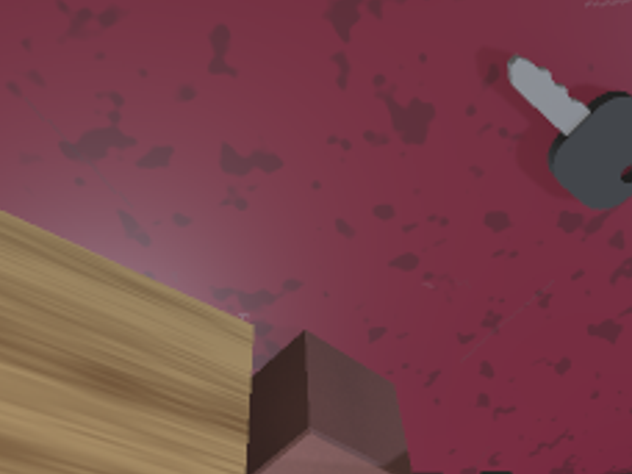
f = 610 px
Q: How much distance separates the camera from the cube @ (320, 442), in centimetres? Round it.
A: Roughly 11 cm.
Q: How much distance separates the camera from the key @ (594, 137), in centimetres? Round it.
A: Roughly 11 cm.
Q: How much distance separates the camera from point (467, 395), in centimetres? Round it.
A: Roughly 15 cm.
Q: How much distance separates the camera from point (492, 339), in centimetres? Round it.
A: Roughly 14 cm.
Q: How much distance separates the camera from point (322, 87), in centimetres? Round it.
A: Roughly 10 cm.
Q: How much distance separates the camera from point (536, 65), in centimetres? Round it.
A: Roughly 10 cm.
